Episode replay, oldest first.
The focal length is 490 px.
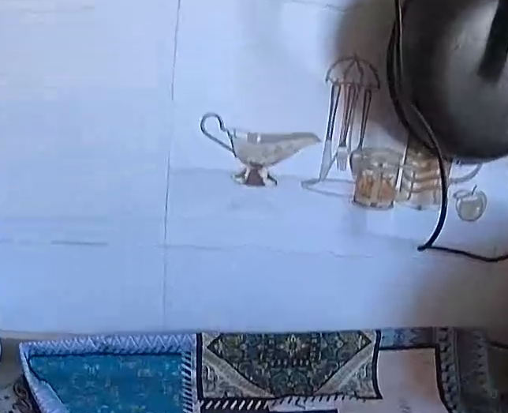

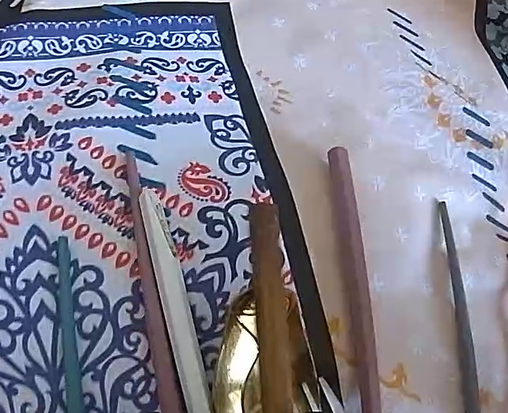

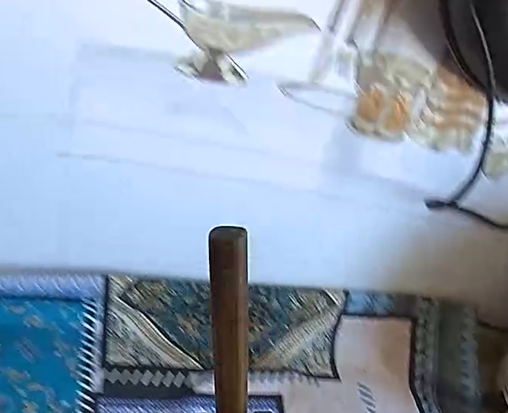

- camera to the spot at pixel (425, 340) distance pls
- approximately 508 mm
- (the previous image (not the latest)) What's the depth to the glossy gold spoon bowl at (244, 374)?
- approximately 123 mm
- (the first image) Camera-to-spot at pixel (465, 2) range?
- approximately 434 mm
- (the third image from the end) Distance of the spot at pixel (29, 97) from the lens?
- approximately 492 mm
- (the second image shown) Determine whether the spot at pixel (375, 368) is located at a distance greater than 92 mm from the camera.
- yes
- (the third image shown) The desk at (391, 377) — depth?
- approximately 498 mm
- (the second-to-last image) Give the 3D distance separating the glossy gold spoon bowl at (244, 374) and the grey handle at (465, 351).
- approximately 86 mm
